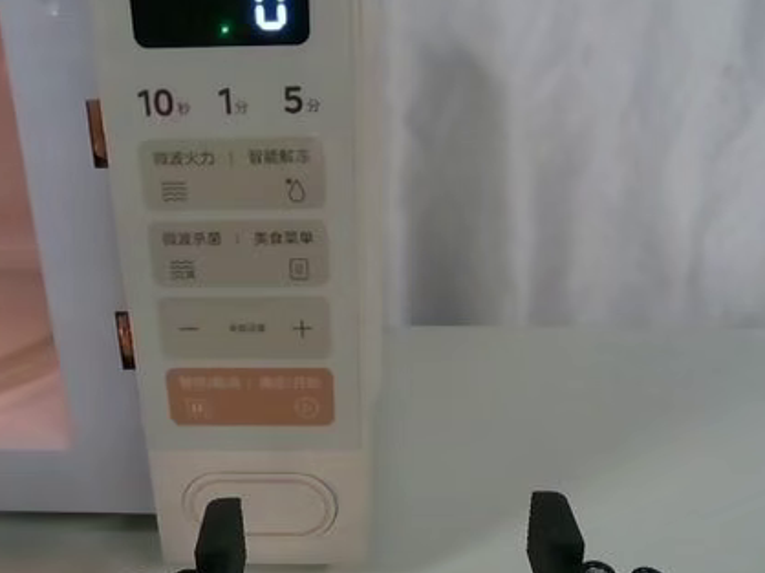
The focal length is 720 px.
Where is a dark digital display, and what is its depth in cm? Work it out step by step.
Location: (237, 2)
Endpoints: (131, 5), (308, 1)
Apparent span = sqrt((308 - 131)^2 + (5 - 1)^2) = 177 px
Physical span: about 5.2 cm
Depth = focal length * physical span / apparent span = 720 * 5.2 / 177 = 21.2 cm
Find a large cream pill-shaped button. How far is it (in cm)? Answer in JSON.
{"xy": [282, 502], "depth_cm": 27.1}
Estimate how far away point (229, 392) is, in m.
0.255
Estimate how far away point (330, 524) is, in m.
0.275
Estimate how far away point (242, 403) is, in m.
0.256
